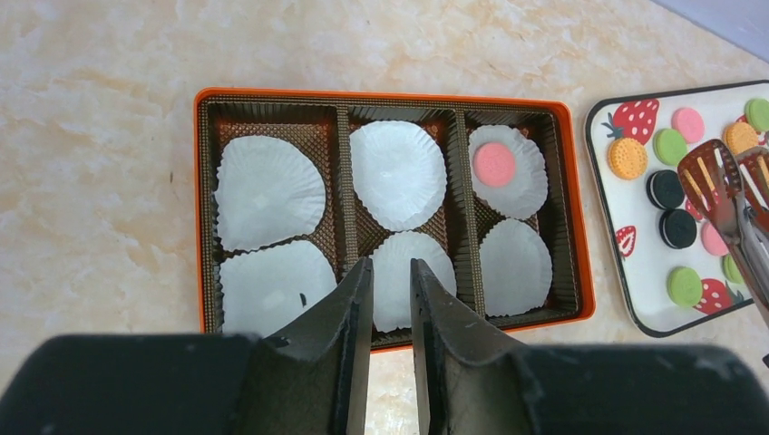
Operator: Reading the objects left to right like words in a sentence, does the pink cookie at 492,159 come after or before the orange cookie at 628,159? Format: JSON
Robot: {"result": "before"}
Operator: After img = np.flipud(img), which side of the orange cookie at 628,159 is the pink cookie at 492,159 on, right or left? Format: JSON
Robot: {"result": "left"}
